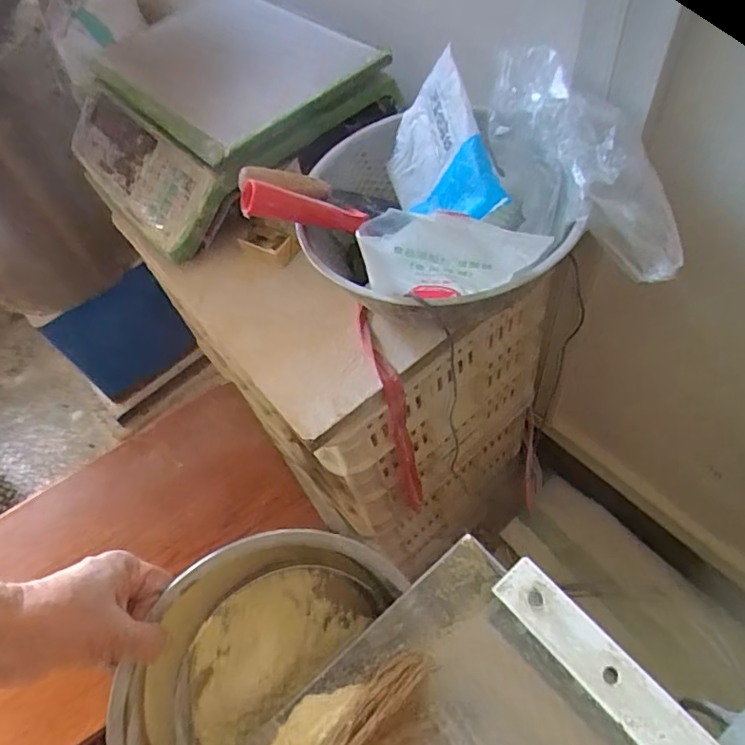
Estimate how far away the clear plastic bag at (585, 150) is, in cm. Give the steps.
Opposite edges: (549, 47), (636, 281)
Actual size ≈ 20.5 cm
Apparent size = √((636 - 549)² + (281 - 47)²) = 250 px
Focal length ≈ 550 px
Distance from the camera = focal length · actual size / apparent size = 550 · 20.5 / 250 = 45.1 cm
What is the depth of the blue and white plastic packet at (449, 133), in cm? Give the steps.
Opposite edges: (437, 60), (496, 212)
Actual size ≈ 14.5 cm
Apparent size = √((496 - 437)² + (212 - 60)²) = 163 px
Distance from the camera = focal length · actual size / apparent size = 550 · 14.5 / 163 = 48.9 cm
